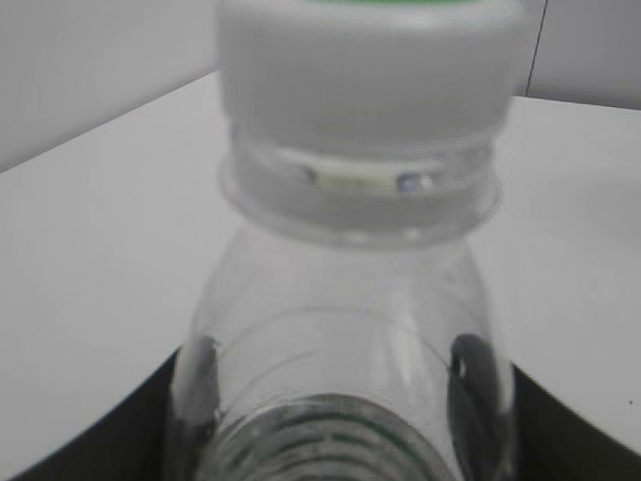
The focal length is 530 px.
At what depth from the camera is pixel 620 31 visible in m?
0.536

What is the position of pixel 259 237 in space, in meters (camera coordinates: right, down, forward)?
(-0.039, -0.002, 0.342)

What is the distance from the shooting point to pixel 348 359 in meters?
0.253

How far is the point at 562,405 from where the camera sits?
3.52 inches

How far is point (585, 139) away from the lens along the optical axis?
0.497m

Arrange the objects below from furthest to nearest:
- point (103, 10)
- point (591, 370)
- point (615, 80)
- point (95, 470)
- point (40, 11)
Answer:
point (615, 80) → point (103, 10) → point (40, 11) → point (591, 370) → point (95, 470)

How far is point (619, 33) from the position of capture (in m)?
0.537

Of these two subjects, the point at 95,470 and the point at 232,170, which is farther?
the point at 232,170

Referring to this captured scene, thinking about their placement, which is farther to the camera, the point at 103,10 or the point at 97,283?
the point at 103,10

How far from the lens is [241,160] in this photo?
1.427 feet

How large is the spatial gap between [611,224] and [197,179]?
30.1cm

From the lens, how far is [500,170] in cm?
43.2

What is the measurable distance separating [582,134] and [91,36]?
0.469 m

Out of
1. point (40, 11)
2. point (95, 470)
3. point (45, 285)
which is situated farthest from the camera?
point (40, 11)

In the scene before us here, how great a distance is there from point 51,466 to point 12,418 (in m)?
0.177

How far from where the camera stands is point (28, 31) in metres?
0.419

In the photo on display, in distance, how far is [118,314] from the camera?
0.905 ft

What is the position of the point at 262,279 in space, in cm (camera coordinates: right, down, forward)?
(-3.4, 2.2, 30.4)

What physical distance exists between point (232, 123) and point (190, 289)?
0.250m

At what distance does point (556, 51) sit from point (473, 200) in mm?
284

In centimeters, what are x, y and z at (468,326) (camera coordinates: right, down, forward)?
(7.7, 4.4, 27.6)

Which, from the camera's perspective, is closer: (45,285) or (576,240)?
(45,285)

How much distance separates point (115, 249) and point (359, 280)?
0.494 feet
